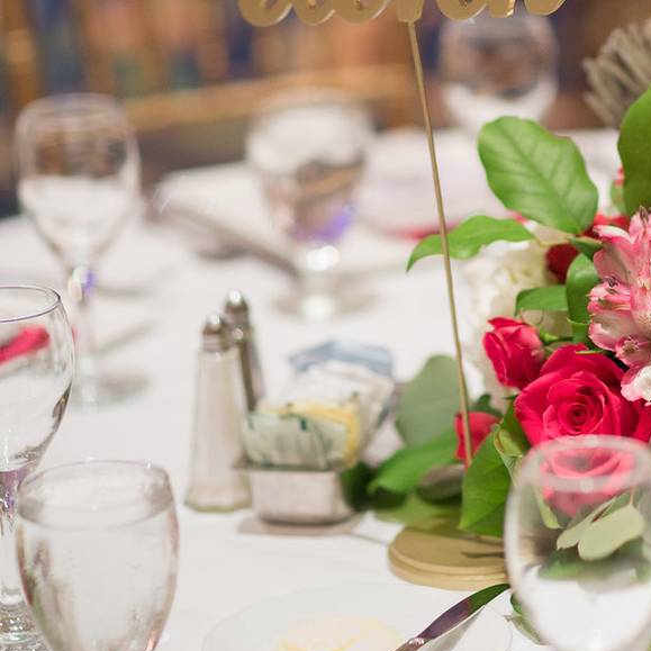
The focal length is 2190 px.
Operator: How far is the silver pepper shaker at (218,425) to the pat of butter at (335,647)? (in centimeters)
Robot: Going straight from the silver pepper shaker at (218,425) to the pat of butter at (335,647) covers 23.7 cm.
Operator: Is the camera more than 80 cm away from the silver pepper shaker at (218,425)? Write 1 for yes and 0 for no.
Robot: 1
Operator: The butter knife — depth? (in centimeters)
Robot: Seen from the camera, the butter knife lies at a depth of 96.6 cm.
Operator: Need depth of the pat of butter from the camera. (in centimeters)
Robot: The pat of butter appears at a camera distance of 98.1 cm.
